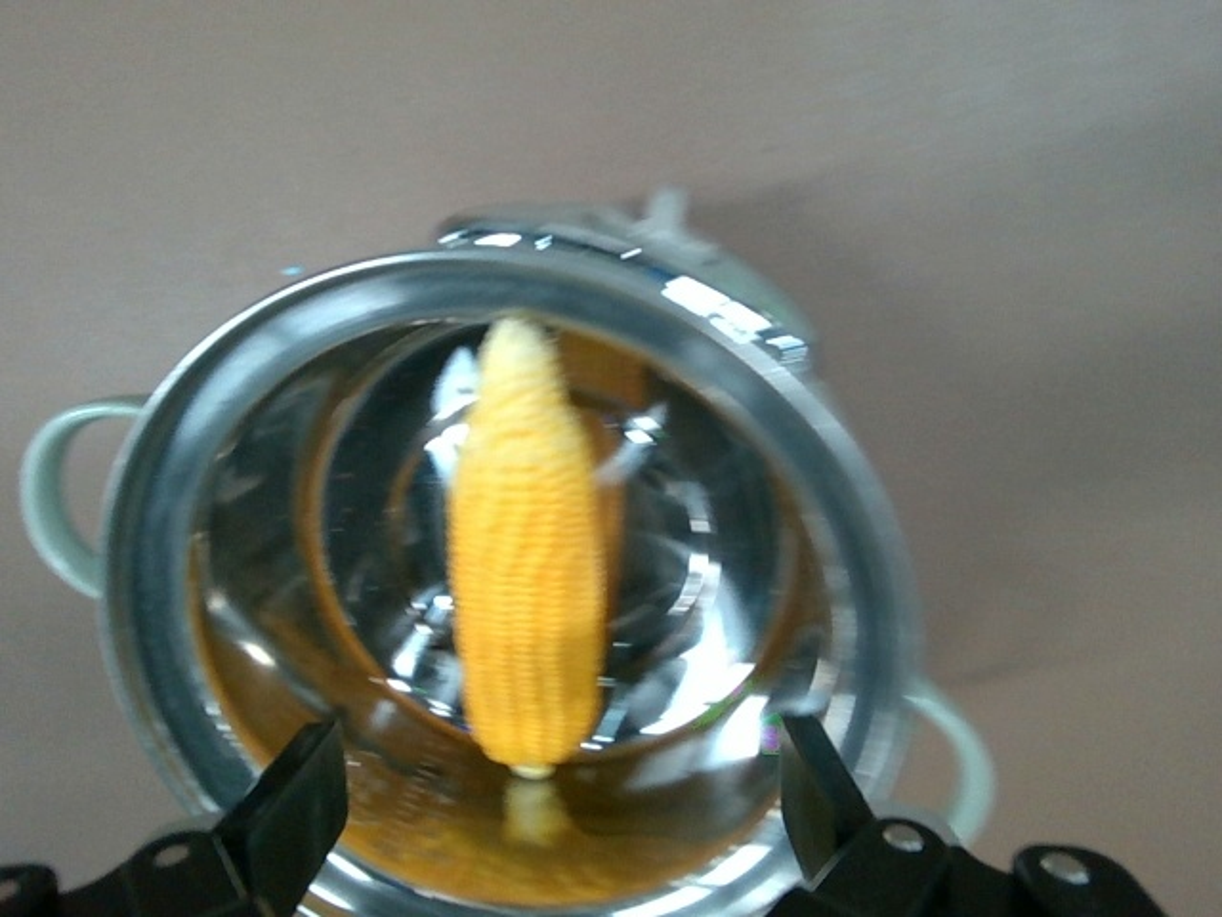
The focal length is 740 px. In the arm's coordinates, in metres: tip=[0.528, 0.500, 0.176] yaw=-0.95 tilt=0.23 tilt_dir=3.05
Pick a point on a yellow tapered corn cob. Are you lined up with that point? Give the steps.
Yellow tapered corn cob: at (526, 583)
Spot straight below the gripper: (608, 601)
Error right in the image ≈ -0.021 m
Error up in the image ≈ 0.012 m
Image right, in the arm's axes = (cos(yaw), sin(yaw)) = (cos(-0.95), sin(-0.95)) = (0.582, -0.813)
Image up, in the arm's axes = (-sin(yaw), cos(yaw)) = (0.813, 0.582)
Move = error right × image right + error up × image up = -0.021 × (0.582, -0.813) + 0.012 × (0.813, 0.582) = (-0.002, 0.024) m
Target = tip + move = (0.528, 0.500) + (-0.002, 0.024) = (0.526, 0.524) m
Distance to move = √((-0.002)² + 0.024²) = 0.024 m
Lined up (within 0.02 m)? 0.024 ≥ 0.02, so no
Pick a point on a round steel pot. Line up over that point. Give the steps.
Round steel pot: at (841, 518)
Spot straight below the gripper: (608, 601)
Error right in the image ≈ 0.061 m
Error up in the image ≈ 0.039 m
Image right, in the arm's axes = (cos(yaw), sin(yaw)) = (cos(-0.95), sin(-0.95)) = (0.582, -0.813)
Image up, in the arm's axes = (-sin(yaw), cos(yaw)) = (0.813, 0.582)
Move = error right × image right + error up × image up = 0.061 × (0.582, -0.813) + 0.039 × (0.813, 0.582) = (0.067, -0.027) m
Target = tip + move = (0.528, 0.500) + (0.067, -0.027) = (0.595, 0.473) m
Distance to move = √(0.067² + (-0.027)²) = 0.072 m
Lined up before the move (within 0.02 m)? 0.072 ≥ 0.02, so no
